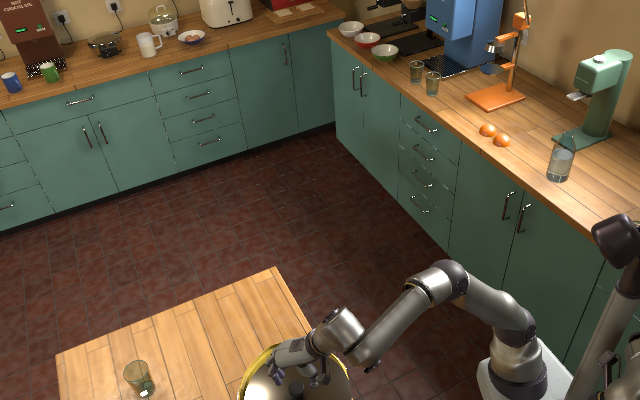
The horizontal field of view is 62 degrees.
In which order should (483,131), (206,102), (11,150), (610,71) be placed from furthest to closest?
(206,102) → (11,150) → (483,131) → (610,71)

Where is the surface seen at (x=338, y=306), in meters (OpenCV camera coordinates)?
(0.097, 0.557, 2.776)

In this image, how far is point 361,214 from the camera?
3.297 m

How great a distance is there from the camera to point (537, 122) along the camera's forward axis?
7.682 feet

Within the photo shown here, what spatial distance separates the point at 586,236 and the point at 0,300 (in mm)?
2975

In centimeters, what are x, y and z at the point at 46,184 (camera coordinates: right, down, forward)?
(-165.9, -9.4, 322.0)

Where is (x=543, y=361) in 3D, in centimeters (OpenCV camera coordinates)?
(64.1, 46.3, 152.2)

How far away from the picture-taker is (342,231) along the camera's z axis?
10.484ft

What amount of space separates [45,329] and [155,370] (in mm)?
1445

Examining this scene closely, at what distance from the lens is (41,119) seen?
2988mm

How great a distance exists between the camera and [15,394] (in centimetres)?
252.1

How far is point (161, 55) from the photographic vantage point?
3.140 metres

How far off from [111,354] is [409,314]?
111.6 cm

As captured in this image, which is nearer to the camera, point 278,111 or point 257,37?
point 257,37

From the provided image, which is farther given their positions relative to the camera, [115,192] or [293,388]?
[115,192]

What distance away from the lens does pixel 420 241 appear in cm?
308.7

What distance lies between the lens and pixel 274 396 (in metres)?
1.293

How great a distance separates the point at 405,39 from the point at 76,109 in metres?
1.926

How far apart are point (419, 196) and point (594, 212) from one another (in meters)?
1.117

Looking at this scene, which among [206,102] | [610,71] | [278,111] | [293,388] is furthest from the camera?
[278,111]

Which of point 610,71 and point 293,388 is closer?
point 293,388

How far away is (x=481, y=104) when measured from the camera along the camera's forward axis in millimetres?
2448

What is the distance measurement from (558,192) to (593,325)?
0.520 m
